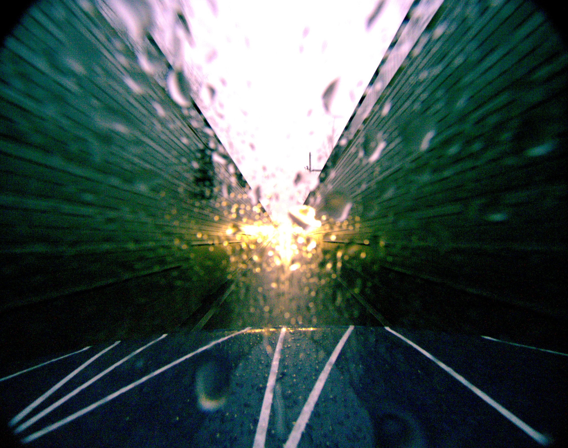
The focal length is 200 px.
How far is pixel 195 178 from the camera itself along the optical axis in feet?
18.6

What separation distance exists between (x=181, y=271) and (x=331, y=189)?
693 cm

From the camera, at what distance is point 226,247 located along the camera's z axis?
8.92m

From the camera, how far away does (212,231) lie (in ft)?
23.8

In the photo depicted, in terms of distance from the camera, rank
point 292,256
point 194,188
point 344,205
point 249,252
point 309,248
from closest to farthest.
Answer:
point 194,188
point 344,205
point 292,256
point 249,252
point 309,248

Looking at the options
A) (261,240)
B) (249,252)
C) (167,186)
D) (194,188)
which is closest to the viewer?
(167,186)

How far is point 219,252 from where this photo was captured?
796 cm

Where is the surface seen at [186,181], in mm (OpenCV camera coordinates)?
(-2671, -1214, 5394)

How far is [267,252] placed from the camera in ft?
39.6

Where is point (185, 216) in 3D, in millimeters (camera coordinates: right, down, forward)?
(-2684, -264, 5375)

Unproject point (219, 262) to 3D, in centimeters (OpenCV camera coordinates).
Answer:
(-259, 144, 789)

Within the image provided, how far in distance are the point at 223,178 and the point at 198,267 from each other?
13.5 ft

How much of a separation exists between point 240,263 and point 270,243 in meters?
9.02

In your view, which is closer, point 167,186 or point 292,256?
point 167,186

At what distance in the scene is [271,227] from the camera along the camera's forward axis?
38849 millimetres

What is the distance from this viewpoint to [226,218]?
905 cm

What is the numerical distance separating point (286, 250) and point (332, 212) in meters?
4.45

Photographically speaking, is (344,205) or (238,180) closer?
(344,205)

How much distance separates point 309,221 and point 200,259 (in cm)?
1294

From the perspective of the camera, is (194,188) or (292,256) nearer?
(194,188)

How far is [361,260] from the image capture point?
5.72 m

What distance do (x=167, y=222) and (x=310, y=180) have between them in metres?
22.7

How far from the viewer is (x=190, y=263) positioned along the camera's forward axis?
218 inches
